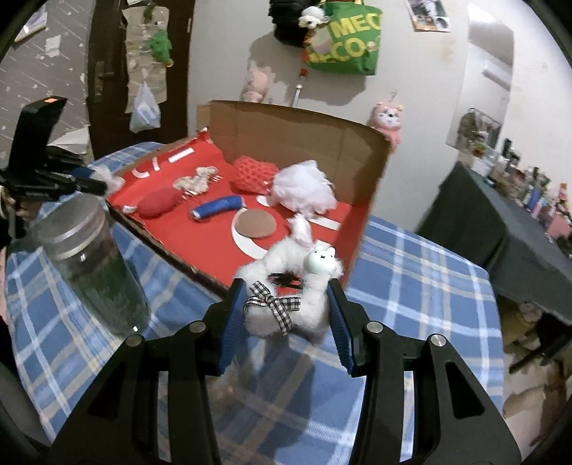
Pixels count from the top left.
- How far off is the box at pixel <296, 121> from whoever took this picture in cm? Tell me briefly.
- That's 34.1 centimetres.
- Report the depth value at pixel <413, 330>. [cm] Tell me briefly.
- Estimated at 19.5 centimetres.
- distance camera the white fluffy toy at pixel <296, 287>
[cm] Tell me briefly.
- Looks like 12.1 centimetres.
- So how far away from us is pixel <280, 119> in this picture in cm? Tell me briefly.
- Approximately 35.2 centimetres.
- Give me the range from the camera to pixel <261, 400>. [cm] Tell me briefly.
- Roughly 13.6 centimetres from the viewpoint.
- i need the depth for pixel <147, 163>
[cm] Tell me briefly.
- Roughly 32.0 centimetres from the viewpoint.
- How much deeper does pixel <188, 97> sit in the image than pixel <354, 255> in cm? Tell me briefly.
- 122.3 centimetres, approximately.
